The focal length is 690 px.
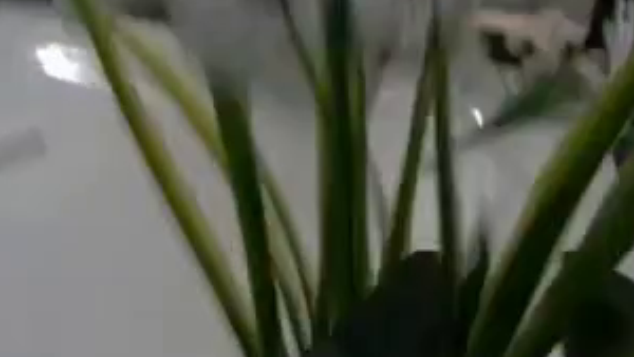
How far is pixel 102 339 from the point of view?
45.9 cm

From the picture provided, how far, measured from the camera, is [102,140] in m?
0.64

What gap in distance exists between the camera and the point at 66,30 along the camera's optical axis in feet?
2.67

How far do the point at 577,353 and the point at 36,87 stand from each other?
699 millimetres

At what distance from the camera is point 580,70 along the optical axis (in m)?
0.72

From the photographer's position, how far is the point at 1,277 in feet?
1.65

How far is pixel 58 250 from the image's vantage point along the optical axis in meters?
0.52

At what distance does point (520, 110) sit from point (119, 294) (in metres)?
0.43

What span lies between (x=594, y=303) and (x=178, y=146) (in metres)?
0.57

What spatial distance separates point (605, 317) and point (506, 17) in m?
0.84

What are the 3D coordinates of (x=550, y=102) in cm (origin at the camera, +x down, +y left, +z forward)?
(-8.2, -25.2, 70.7)

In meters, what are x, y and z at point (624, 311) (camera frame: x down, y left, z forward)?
(0.016, -0.036, 0.077)

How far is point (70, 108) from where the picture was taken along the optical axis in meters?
0.68

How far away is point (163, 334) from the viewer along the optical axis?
0.46 meters

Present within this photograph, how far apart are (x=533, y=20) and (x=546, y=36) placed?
5.5cm

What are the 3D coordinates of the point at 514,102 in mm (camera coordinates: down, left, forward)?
(-83, -215, 718)

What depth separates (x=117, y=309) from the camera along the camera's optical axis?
0.48 metres
